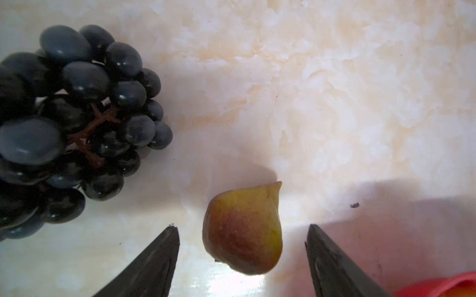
- To get the fig at x=245, y=205 straight ahead of the gripper, up or down in its camera view?
- Up
- Distance the end effector must still advance to come level with the fig at x=245, y=205?
- 6 mm
